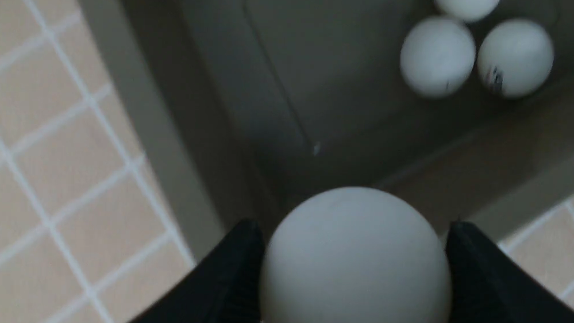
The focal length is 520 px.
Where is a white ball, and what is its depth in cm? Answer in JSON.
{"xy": [355, 271], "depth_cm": 9.4}
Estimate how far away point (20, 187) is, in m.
0.261
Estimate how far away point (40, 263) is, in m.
0.258
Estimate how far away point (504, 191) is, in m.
0.204
